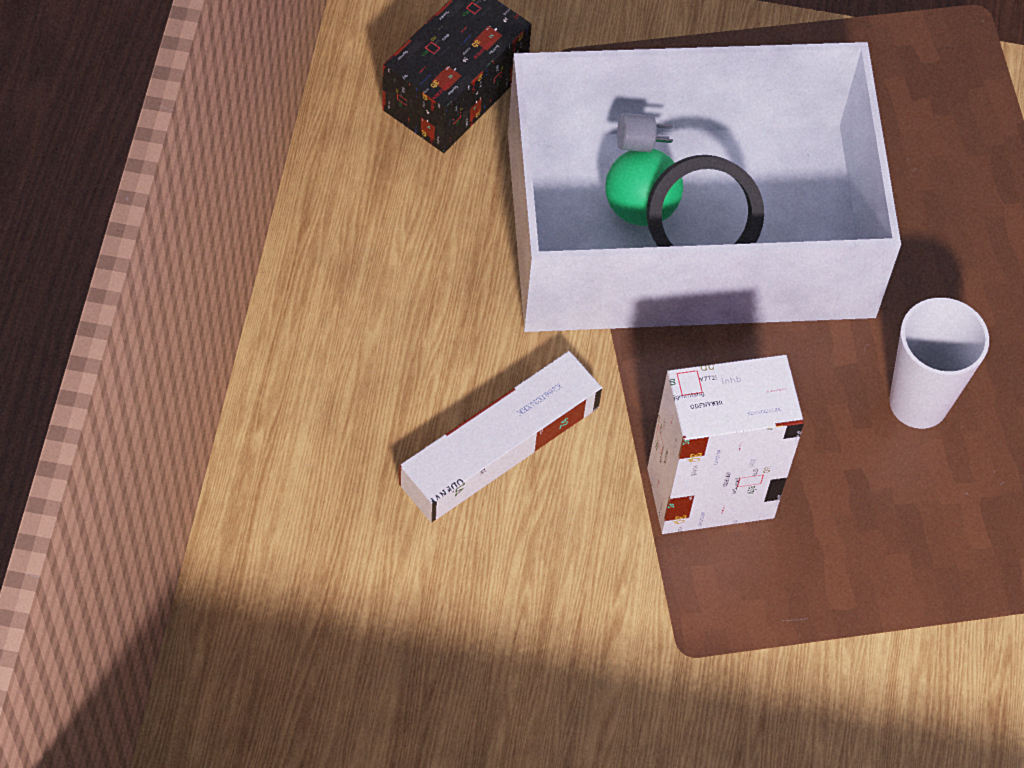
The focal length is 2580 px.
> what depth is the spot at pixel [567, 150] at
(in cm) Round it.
226 centimeters.
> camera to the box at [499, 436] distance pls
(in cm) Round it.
The camera is 208 centimeters from the box at [499, 436].
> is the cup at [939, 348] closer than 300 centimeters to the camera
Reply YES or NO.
YES
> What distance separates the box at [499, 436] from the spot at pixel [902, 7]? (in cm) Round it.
About 138 centimeters apart.
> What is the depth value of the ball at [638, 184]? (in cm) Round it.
The depth is 217 centimeters.
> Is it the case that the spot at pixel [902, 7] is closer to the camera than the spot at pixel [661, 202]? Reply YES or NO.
NO
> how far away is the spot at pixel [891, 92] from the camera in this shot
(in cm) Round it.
231 centimeters or so.
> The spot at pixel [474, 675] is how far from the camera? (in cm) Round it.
It's about 202 centimeters away.
